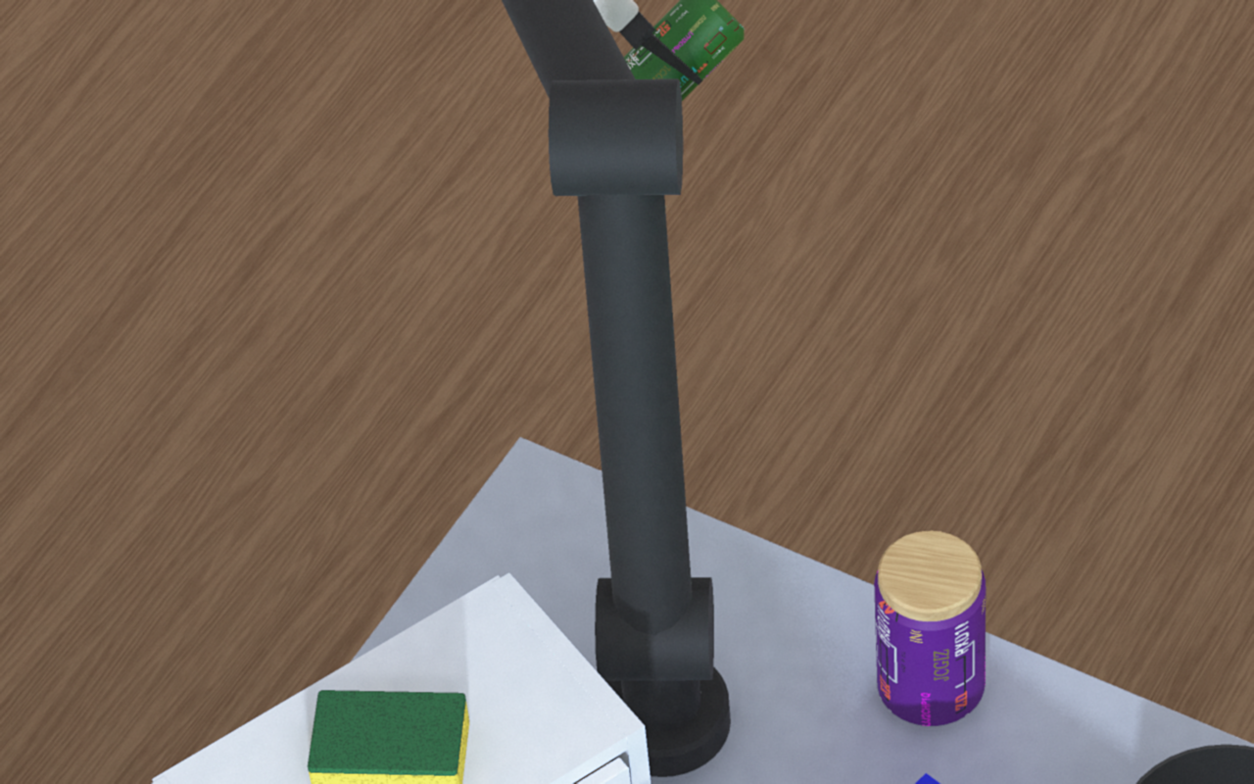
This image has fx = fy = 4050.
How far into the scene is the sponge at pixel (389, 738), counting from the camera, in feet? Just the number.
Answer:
9.5
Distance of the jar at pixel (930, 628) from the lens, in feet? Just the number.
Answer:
10.1
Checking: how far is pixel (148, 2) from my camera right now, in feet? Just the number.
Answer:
16.3
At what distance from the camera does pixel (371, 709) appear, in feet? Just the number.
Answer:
9.6
